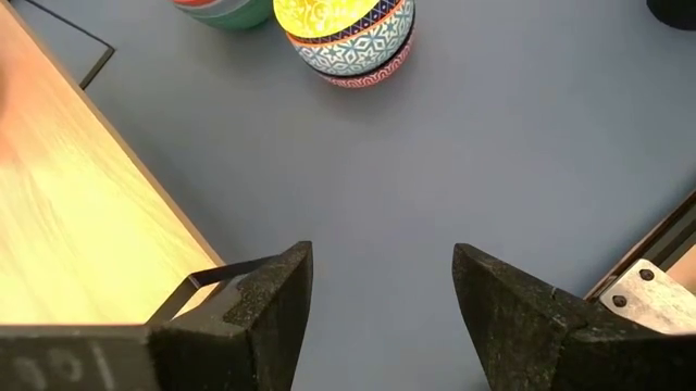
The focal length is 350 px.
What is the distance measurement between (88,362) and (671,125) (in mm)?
417

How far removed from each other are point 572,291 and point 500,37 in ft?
0.823

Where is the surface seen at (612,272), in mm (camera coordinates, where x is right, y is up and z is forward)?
(225, -65, 302)

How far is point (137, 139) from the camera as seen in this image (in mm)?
446

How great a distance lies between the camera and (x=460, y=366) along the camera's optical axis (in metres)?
0.324

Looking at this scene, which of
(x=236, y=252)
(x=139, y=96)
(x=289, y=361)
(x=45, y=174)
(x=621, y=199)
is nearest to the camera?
(x=289, y=361)

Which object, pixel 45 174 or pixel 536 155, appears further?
pixel 536 155

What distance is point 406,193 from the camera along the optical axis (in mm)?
356

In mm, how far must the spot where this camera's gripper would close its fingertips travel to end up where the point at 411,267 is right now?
247

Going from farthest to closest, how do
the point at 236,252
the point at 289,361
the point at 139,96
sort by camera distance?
the point at 139,96, the point at 236,252, the point at 289,361

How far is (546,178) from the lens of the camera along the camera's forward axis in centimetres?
32.7

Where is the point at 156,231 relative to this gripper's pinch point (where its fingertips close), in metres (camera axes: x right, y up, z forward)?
(-0.145, -0.005, 0.132)

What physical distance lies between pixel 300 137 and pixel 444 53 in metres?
0.174

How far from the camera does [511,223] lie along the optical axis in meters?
0.329

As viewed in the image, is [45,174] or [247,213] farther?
[247,213]

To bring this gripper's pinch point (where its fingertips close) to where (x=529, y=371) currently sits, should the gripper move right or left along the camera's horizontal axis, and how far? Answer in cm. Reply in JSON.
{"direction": "right", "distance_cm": 2.4}

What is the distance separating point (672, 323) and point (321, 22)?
37.0 centimetres

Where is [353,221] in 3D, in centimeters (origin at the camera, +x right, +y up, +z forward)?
(0.2, -2.4, 36.6)

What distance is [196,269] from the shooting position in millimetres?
229

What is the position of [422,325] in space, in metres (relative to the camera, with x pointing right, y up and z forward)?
(0.067, -0.122, 0.337)

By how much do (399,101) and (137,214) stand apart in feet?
0.851

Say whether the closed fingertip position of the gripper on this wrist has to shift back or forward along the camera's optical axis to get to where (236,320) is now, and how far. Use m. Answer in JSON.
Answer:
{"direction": "back", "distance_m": 0.048}

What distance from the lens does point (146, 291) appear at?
23.7 centimetres

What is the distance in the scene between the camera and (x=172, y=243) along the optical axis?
0.236m

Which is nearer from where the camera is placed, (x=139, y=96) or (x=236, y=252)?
(x=236, y=252)

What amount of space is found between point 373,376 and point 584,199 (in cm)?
25.7

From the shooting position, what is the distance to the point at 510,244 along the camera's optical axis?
0.328m
